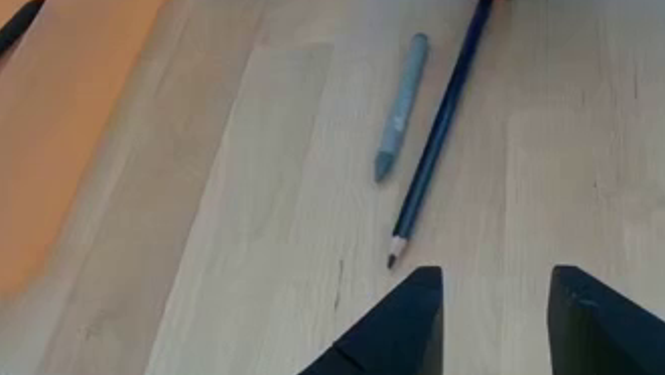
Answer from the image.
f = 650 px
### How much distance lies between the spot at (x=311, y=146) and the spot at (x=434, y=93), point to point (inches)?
2.5 inches

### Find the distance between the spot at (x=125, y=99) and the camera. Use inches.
14.7 inches

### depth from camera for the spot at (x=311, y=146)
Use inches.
12.5 inches

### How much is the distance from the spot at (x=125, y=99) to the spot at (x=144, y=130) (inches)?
1.1 inches

